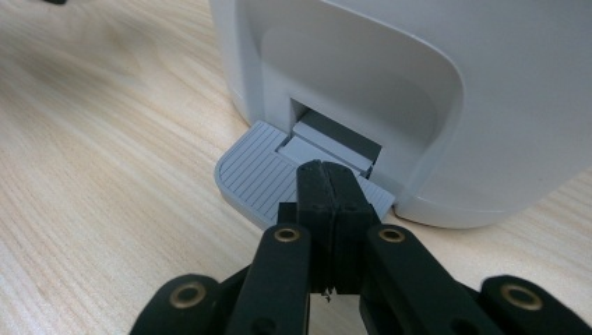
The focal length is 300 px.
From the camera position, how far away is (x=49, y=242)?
0.372 feet

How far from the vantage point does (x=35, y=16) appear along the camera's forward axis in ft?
0.70

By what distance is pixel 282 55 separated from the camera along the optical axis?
0.10 m

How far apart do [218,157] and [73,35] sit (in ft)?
0.49

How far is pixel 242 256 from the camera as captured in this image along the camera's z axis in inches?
4.47

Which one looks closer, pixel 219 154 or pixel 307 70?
pixel 307 70

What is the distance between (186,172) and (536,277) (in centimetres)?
14.6

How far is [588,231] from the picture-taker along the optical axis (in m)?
0.13

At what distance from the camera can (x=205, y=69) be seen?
0.598 feet

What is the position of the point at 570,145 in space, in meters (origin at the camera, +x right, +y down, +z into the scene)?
(0.067, -0.005, 0.074)

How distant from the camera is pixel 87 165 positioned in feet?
0.45

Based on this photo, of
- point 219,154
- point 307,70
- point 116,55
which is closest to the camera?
point 307,70

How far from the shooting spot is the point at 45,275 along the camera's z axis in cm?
10.6

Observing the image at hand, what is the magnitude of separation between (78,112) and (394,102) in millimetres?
158

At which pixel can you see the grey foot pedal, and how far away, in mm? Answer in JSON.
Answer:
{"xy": [257, 176], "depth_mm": 122}

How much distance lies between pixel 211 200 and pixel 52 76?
0.13 m

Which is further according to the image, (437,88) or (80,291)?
(80,291)

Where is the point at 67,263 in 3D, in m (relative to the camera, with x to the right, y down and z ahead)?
(-0.083, 0.035, 0.109)
